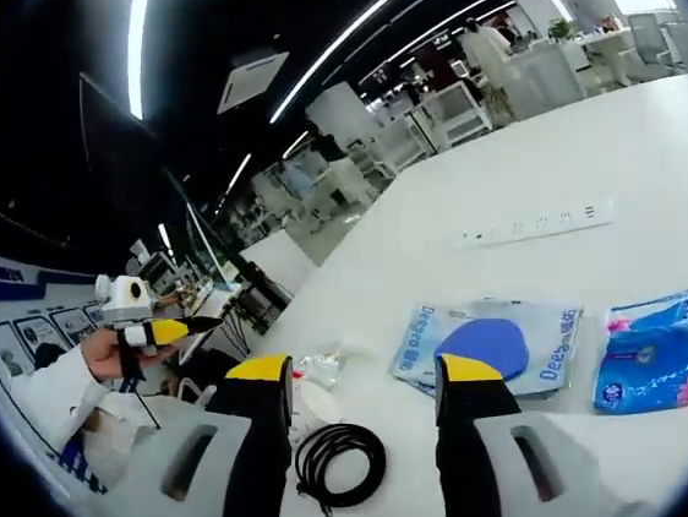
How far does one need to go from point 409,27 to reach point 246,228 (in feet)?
18.02

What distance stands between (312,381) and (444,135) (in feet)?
8.19

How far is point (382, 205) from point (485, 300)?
0.66 m

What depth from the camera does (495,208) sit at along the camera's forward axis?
1.374 ft

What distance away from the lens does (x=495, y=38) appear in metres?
1.37

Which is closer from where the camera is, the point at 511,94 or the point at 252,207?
the point at 511,94

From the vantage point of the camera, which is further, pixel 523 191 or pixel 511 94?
pixel 511 94

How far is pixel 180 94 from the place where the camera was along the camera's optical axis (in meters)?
2.12

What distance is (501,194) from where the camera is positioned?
435 mm

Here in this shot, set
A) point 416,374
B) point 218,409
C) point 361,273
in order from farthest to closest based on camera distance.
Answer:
point 361,273 → point 416,374 → point 218,409

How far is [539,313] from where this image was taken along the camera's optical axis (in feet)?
0.68

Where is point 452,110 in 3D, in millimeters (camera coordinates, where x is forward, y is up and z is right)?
(1921, 1334, 975)

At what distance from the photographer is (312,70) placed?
143.72 inches

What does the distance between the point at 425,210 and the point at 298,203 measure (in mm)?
4589

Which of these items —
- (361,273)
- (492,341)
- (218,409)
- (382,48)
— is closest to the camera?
(218,409)

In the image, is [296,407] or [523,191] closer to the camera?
[296,407]

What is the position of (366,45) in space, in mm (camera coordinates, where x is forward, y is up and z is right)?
(4265, 4666, 429)

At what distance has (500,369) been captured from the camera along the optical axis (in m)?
0.20

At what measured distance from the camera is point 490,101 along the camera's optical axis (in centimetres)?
196.0

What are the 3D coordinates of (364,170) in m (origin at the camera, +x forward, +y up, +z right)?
(3.934, 1.388, 0.315)

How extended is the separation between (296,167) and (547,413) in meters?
5.23

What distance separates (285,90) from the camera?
12.990ft

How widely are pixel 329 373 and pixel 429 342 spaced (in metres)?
0.15
